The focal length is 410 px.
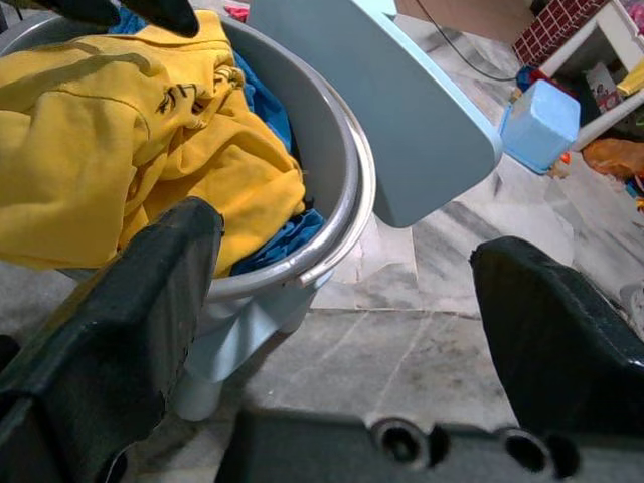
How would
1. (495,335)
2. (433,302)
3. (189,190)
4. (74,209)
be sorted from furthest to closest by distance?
1. (433,302)
2. (189,190)
3. (74,209)
4. (495,335)

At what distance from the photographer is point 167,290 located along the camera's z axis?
67mm

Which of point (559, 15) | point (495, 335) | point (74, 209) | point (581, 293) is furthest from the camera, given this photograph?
point (559, 15)

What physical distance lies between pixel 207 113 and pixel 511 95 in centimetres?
167.0

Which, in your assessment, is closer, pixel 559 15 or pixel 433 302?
pixel 433 302

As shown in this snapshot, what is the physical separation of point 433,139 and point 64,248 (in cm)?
35.6

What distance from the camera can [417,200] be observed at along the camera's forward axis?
1.591 feet

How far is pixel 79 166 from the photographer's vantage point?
9.07 inches

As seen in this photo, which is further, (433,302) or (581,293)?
(433,302)

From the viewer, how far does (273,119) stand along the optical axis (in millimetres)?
459

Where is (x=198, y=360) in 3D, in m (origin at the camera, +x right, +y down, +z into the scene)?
(-0.161, 0.161, 0.540)

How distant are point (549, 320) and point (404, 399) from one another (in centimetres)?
91.5

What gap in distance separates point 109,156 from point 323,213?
0.672 feet

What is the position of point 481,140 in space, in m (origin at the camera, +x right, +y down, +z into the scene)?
(0.162, -0.099, 0.409)

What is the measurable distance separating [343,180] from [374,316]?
633mm

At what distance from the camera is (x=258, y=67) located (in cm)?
44.6

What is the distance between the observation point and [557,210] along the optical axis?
1428 millimetres

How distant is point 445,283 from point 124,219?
3.177ft

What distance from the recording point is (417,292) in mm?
1054

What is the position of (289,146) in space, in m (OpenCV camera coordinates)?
(-0.035, -0.102, 0.450)

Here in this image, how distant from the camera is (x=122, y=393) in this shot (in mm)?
62

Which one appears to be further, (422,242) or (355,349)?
(422,242)

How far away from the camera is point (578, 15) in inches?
61.94
